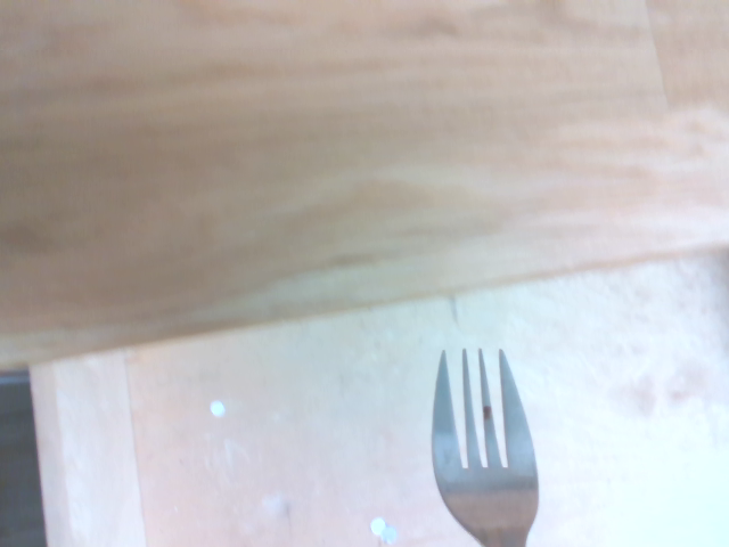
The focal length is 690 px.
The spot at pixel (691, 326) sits 43 centimeters from the camera.
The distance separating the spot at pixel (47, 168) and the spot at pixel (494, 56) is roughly 16 centimeters.
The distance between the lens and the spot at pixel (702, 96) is 23 centimeters.
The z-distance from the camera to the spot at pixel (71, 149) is 25 centimeters.
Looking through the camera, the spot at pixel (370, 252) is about 24 centimeters away.
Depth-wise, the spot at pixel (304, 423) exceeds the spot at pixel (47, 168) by 18 centimeters.
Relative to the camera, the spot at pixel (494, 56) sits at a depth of 24 centimeters.
